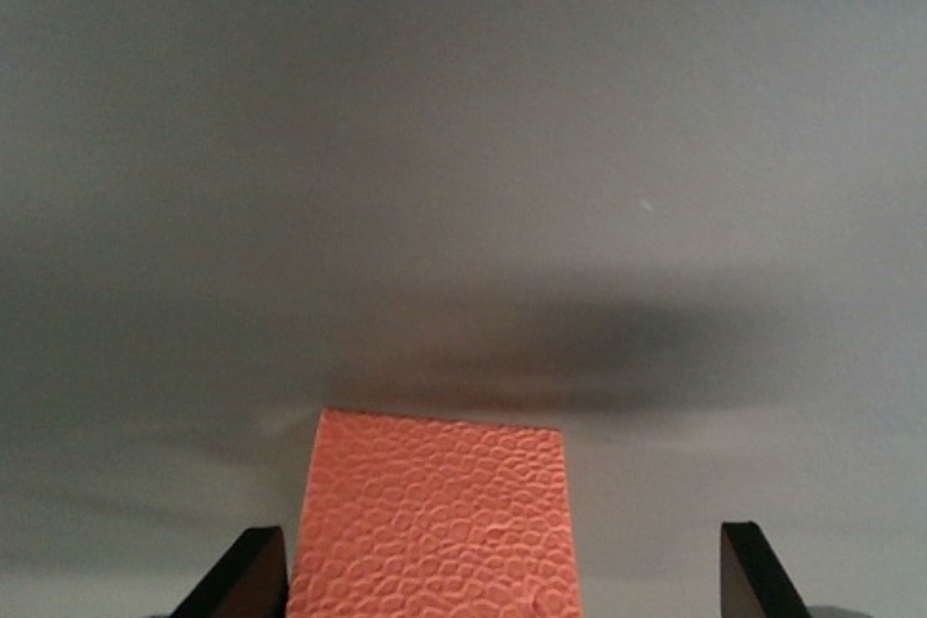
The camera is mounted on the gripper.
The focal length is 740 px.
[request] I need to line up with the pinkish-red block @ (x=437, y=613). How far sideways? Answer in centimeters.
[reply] Left: 1.1cm.
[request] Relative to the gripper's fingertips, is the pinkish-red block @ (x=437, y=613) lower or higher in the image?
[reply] Lower.
